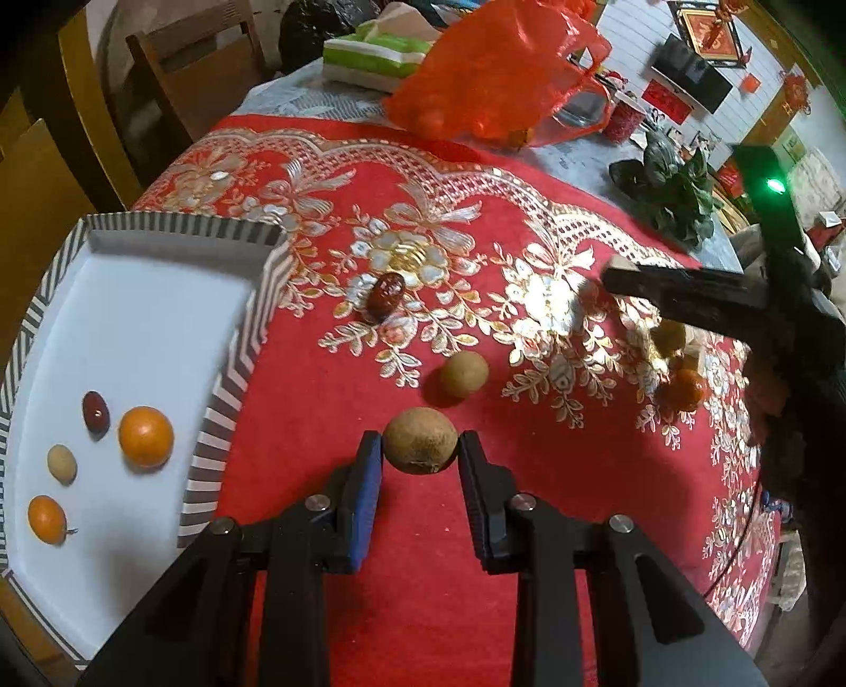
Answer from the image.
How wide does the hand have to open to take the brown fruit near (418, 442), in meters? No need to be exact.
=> About 0.03m.
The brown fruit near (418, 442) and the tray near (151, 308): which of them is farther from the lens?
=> The tray.
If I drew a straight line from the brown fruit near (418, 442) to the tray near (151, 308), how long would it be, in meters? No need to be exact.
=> About 0.20m.
